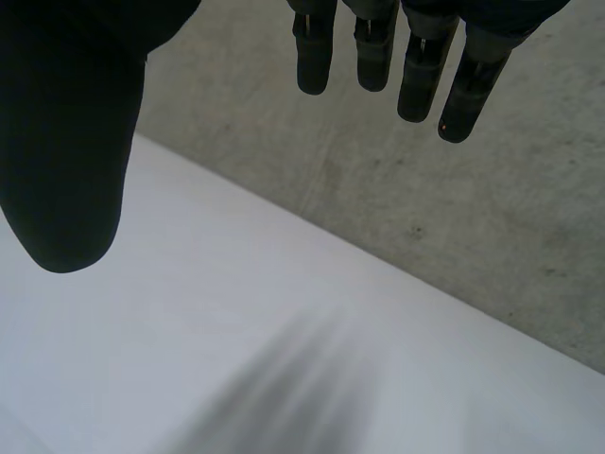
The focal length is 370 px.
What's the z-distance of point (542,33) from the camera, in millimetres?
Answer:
516 mm, roughly.
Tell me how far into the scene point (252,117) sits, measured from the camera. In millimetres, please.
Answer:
724 mm from the camera.
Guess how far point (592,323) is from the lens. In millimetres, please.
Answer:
The depth is 551 mm.
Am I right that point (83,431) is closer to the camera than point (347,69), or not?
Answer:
yes
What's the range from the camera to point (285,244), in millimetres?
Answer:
It's roughly 559 mm from the lens.
